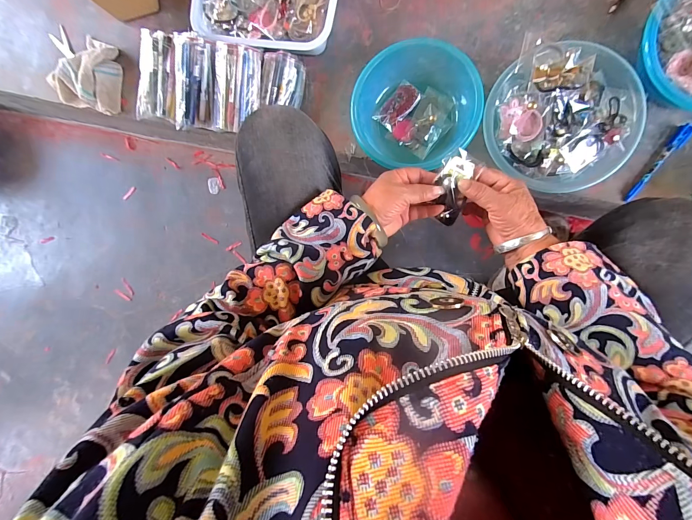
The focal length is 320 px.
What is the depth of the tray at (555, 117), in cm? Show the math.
Opposite edges: (483, 115), (647, 114)
Real span: about 28.7 cm
Span in pixels = sqrt((647 - 483)^2 + (115 - 114)^2) = 164 px
Distance from the camera = focal length * real span / span in pixels = 320 * 28.7 / 164 = 56.0 cm
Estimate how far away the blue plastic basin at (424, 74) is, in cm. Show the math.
Opposite edges: (349, 104), (484, 104)
Real span: about 25.3 cm
Span in pixels = 484 - 349 = 135 px
Distance from the camera = focal length * real span / span in pixels = 320 * 25.3 / 135 = 60.0 cm
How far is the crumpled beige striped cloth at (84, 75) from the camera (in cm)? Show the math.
Opposite edges: (88, 36), (88, 108)
Real span: about 16.4 cm
Span in pixels = 108 - 36 = 72 px
Distance from the camera = focal length * real span / span in pixels = 320 * 16.4 / 72 = 72.9 cm
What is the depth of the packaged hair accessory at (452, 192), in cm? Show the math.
Opposite edges: (467, 152), (436, 219)
Real span: about 9.2 cm
Span in pixels = sqrt((467 - 436)^2 + (219 - 152)^2) = 74 px
Distance from the camera = focal length * real span / span in pixels = 320 * 9.2 / 74 = 39.8 cm
